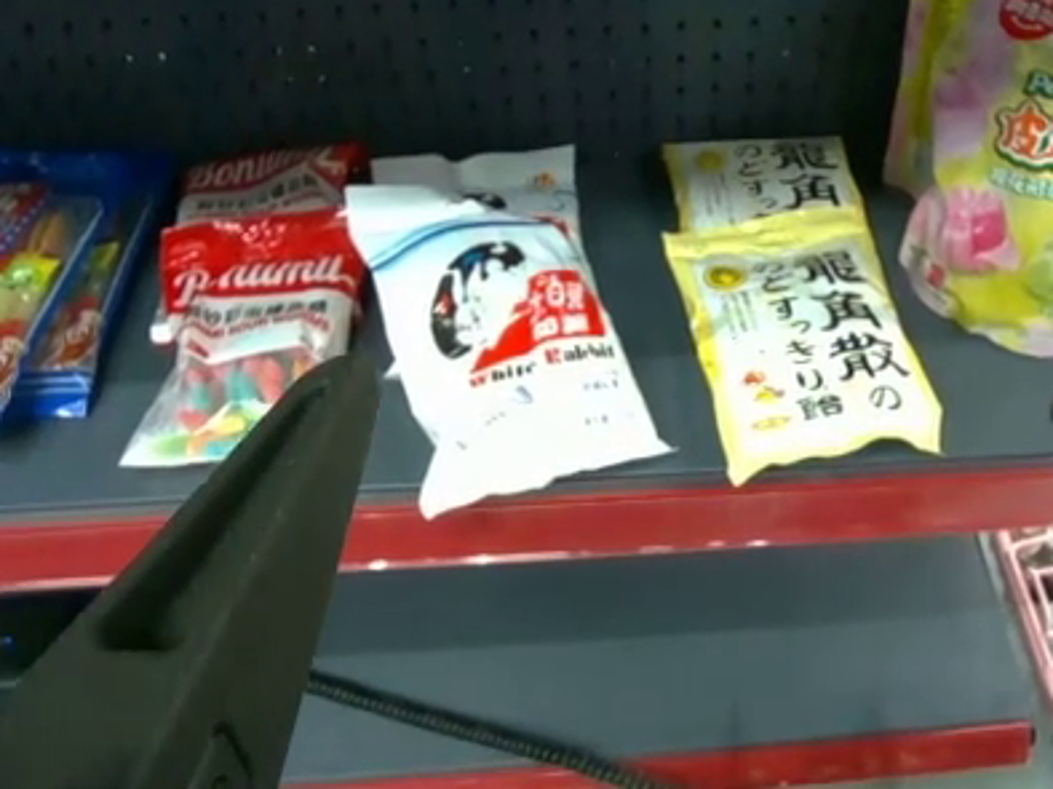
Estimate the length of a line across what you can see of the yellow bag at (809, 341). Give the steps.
True size: about 12.0 cm
Edge pixels: (704, 371), (897, 317)
Apparent size = sqrt((897 - 704)^2 + (371 - 317)^2) = 200 px
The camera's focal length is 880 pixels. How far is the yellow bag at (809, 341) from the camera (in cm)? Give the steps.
Depth = focal length * true size / apparent size = 880 * 12.0 / 200 = 52.8 cm
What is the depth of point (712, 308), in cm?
51.7
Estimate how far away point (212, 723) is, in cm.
7.9
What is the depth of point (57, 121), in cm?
57.6
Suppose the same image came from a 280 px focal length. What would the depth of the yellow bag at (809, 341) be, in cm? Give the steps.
Depth = focal length * true size / apparent size = 280 * 12.0 / 200 = 16.8 cm
